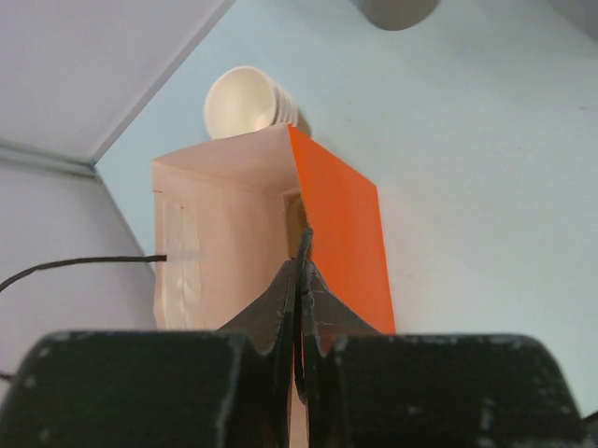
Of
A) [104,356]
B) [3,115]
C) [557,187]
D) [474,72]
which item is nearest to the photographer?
[104,356]

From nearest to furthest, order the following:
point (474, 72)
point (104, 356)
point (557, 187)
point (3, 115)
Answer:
1. point (104, 356)
2. point (557, 187)
3. point (474, 72)
4. point (3, 115)

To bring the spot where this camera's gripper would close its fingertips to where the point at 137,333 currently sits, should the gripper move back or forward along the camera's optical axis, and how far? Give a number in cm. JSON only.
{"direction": "back", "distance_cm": 11.4}

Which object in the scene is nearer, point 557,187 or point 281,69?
point 557,187

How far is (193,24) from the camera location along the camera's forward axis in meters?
0.583

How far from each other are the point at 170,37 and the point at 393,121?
0.386 meters

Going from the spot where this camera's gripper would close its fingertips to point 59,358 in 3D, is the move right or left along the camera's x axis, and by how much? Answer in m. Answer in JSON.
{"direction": "left", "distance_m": 0.021}

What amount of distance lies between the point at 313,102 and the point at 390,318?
0.993ft

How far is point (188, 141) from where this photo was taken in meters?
0.580

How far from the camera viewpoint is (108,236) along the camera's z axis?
62.5 centimetres

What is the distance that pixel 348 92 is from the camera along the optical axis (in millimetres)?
484

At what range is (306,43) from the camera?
20.18 inches

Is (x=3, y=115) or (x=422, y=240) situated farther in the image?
(x=3, y=115)

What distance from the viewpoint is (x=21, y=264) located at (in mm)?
471

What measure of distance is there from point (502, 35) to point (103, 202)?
0.670 meters

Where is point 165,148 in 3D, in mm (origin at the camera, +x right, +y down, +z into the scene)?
(-224, -128, 598)

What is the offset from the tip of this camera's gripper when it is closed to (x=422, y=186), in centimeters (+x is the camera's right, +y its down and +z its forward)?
(14.8, -6.7, 29.4)

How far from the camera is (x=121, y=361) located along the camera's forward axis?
3.3 cm

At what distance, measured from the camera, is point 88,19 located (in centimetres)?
48.7

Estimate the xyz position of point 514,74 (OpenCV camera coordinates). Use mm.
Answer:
(242, -174, 411)

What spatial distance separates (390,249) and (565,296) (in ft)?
0.622

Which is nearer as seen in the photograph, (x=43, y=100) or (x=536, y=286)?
(x=536, y=286)

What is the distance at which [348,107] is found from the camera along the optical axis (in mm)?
483

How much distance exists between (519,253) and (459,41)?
26.0 cm

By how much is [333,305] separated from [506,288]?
37.9 centimetres

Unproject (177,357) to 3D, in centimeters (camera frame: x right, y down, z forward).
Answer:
(-1.2, 1.2, 3.3)

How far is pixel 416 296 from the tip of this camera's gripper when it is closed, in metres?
0.328
